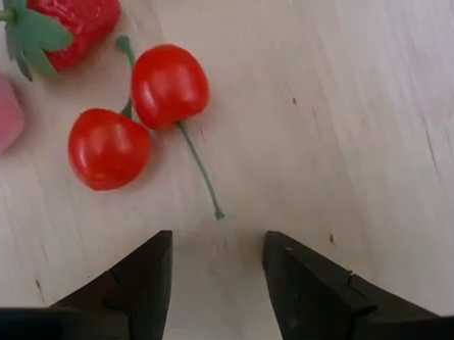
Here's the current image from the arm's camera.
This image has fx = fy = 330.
Listing them left to right as the camera sees them, which should I name first, the strawberry near (55, 29) or the small round red toy fruit near (170, 92)? The strawberry
If the image were wrongly displayed as its mirror image, which way would one look from the strawberry near (55, 29) to find the small round red toy fruit near (170, 92), left or right? Left
